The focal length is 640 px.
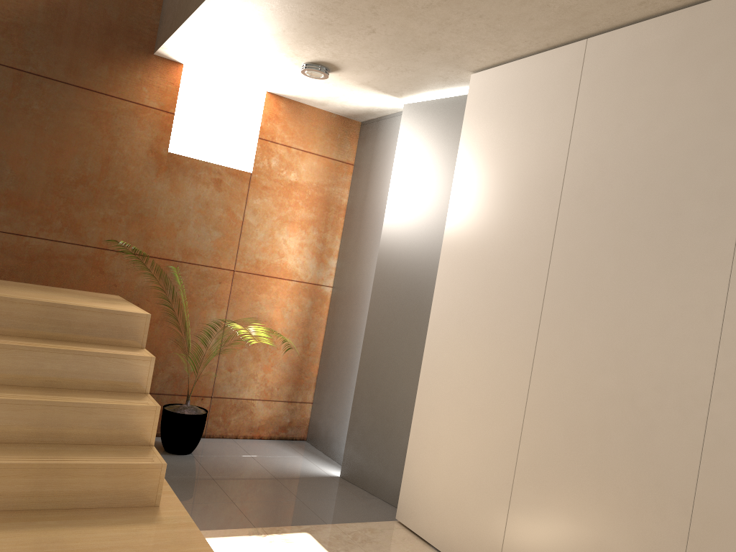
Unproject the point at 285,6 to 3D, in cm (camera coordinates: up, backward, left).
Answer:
(130, -308, 40)

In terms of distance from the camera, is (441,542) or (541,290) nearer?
(541,290)

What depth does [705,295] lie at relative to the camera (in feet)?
7.18

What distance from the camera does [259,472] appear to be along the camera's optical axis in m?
3.99

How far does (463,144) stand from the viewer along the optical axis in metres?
3.47

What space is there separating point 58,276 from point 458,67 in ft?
8.98

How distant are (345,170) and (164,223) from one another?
4.75 ft

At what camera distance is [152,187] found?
4240mm

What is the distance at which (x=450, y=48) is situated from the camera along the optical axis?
325cm

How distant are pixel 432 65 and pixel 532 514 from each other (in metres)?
2.35

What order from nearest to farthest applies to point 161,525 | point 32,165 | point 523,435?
point 161,525, point 523,435, point 32,165

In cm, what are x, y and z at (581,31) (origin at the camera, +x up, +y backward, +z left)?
(108, -280, -94)

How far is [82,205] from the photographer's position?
13.2 feet

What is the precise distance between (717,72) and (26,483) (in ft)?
9.69

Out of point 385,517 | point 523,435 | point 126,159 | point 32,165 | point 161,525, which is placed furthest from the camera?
point 126,159

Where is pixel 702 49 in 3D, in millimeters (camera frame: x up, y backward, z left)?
(833, -2342, -1229)

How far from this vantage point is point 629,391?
93.6 inches

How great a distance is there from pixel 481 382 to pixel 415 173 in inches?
60.9

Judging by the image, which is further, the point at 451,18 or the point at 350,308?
the point at 350,308

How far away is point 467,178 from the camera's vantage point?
11.2 ft

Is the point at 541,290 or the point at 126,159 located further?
the point at 126,159

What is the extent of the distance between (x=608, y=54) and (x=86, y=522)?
2.81m

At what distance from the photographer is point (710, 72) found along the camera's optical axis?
2.30 metres
